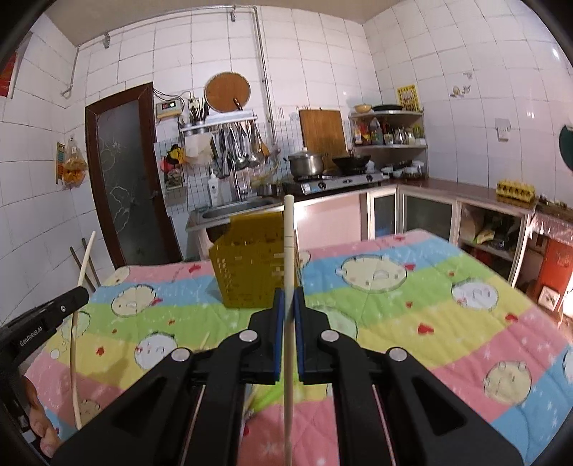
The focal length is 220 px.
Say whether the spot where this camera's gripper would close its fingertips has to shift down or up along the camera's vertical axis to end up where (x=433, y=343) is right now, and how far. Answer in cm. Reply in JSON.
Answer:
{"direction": "down", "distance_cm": 11.7}

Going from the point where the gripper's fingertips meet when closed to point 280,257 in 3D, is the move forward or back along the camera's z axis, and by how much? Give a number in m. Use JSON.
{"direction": "forward", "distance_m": 0.234}

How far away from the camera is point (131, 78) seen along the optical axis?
43.39 inches

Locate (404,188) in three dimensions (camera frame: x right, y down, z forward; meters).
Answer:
(0.898, -0.358, 1.499)

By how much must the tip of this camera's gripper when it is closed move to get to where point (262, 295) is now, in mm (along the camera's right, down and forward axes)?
(-46, 73, 266)

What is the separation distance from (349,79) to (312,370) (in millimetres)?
2482

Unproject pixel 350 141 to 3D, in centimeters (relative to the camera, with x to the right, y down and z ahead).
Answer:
(61.1, -91.1, 195.6)

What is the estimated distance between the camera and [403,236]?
574mm

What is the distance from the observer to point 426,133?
1631 millimetres

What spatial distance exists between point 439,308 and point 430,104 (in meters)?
2.073

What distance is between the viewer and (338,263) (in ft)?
1.665

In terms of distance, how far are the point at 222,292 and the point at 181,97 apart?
1.655 m

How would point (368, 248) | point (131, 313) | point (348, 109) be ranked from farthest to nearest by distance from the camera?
point (348, 109) → point (368, 248) → point (131, 313)

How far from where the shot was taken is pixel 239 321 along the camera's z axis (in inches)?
14.55

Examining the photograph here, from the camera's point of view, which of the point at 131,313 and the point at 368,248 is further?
the point at 368,248

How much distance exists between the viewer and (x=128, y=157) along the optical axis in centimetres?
132.3

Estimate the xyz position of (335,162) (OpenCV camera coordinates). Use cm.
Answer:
(38.4, -58.0, 167.5)

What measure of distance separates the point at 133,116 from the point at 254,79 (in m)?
1.042

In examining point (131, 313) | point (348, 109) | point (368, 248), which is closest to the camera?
point (131, 313)

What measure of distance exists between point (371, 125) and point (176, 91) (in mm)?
1770

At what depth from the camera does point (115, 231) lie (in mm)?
1412

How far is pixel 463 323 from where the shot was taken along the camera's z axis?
243 millimetres

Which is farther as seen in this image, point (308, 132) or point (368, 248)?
point (308, 132)

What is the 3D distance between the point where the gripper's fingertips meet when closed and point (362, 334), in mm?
232

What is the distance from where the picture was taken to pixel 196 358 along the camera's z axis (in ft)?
0.208

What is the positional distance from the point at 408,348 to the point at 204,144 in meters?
1.588

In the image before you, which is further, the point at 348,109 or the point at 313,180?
the point at 348,109
